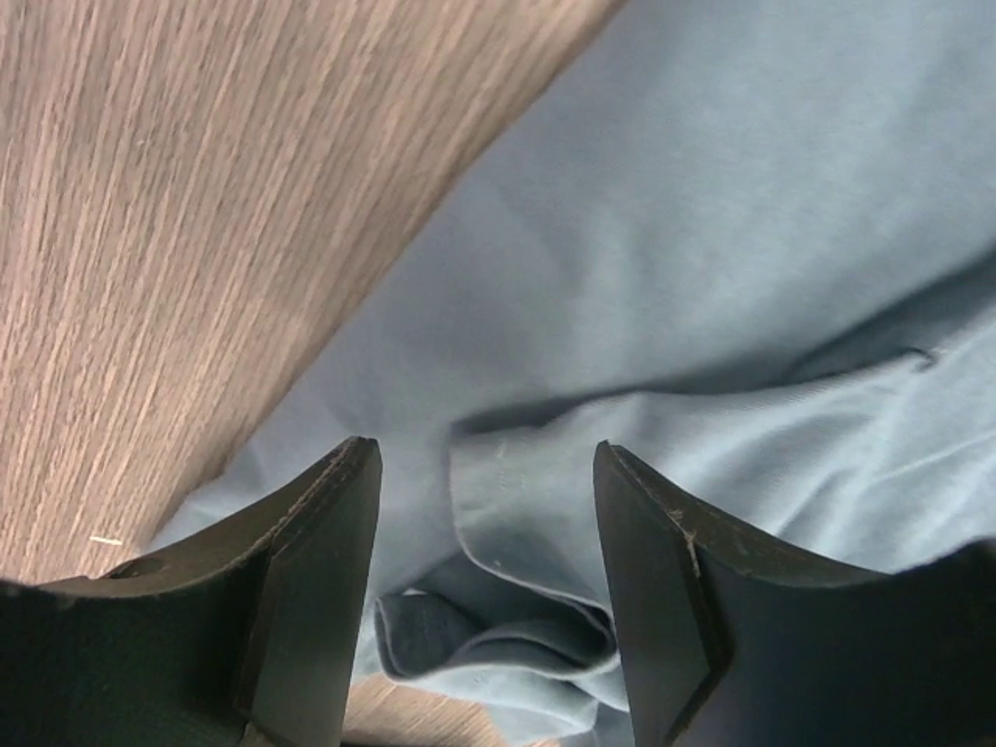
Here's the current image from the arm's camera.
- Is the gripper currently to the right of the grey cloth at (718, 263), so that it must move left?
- No.
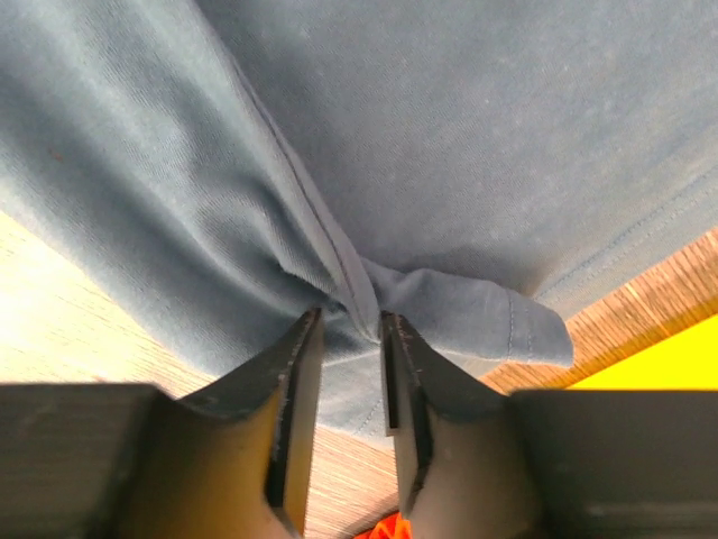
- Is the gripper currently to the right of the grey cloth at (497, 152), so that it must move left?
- No.
